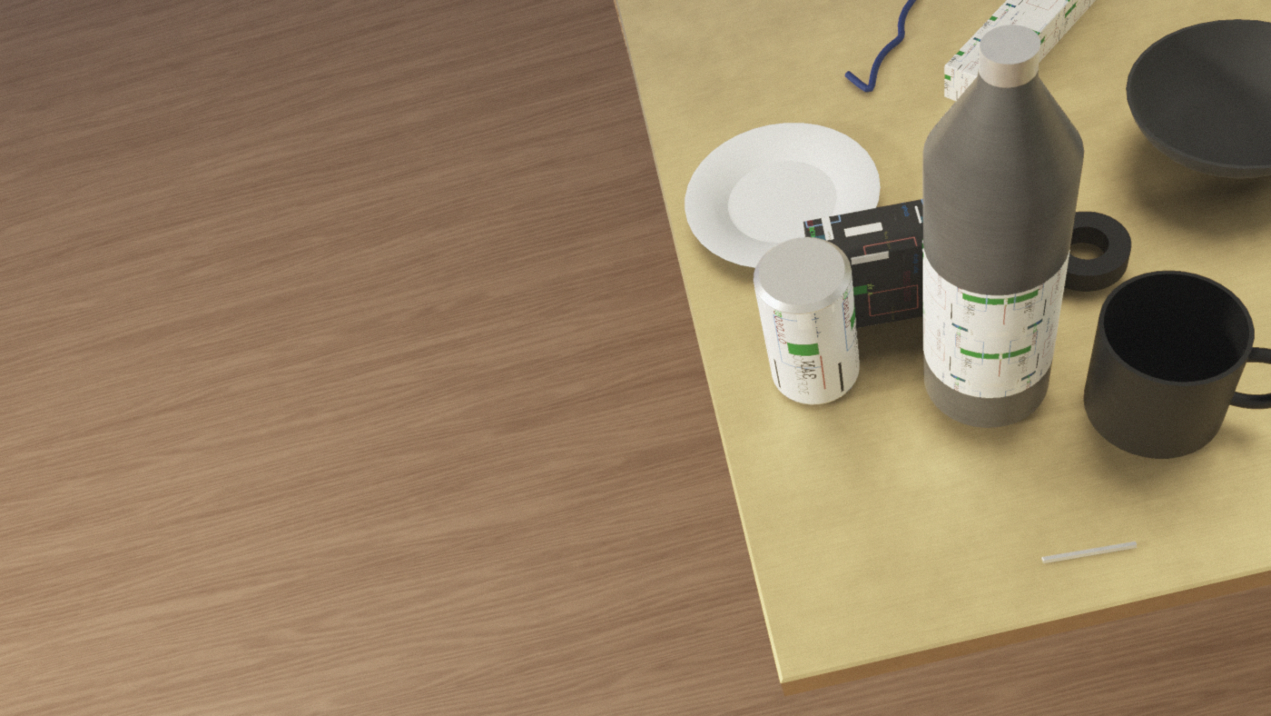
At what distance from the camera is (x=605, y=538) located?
1.787 meters

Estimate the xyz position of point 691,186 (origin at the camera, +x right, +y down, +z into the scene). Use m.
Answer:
(0.048, -0.148, 0.987)

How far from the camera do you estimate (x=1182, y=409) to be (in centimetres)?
72.2

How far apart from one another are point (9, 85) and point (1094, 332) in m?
2.849

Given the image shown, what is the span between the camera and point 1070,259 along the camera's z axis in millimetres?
858

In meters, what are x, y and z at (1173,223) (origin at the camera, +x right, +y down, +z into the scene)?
(0.415, -0.103, 0.880)

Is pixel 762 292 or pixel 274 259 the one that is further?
pixel 274 259

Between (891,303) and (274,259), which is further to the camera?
(274,259)

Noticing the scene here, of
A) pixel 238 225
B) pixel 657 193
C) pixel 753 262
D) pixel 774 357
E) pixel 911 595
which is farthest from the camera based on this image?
pixel 238 225

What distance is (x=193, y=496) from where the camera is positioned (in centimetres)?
200.1

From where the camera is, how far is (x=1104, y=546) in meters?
0.744

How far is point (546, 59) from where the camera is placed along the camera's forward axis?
2.479 metres

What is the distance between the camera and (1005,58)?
584mm

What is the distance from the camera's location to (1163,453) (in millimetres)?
768

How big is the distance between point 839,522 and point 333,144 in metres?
1.935

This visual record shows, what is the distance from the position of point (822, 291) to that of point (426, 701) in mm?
1170

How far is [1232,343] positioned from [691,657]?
105.0 centimetres

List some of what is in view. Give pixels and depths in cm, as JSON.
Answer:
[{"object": "plate", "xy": [776, 187], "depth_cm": 98.0}]
